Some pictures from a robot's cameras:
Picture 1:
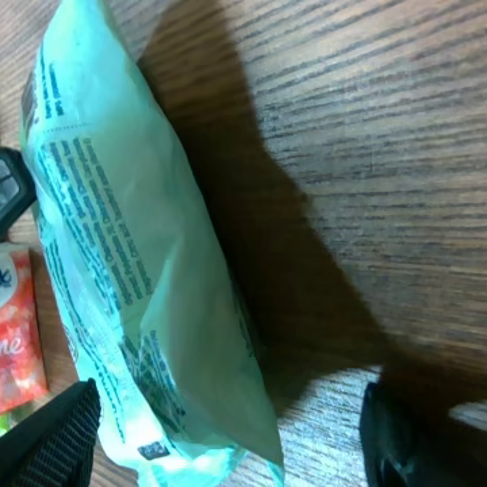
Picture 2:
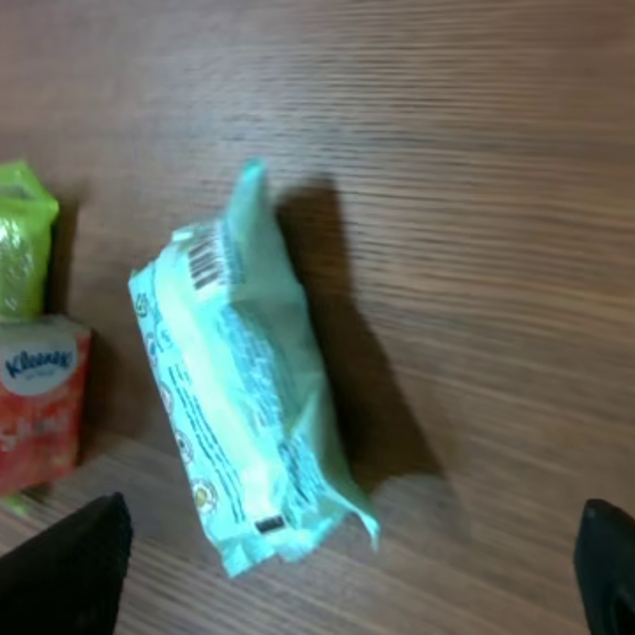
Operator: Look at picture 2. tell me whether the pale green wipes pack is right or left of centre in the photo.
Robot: Left.
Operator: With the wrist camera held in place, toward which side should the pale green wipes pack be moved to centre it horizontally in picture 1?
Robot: Right.
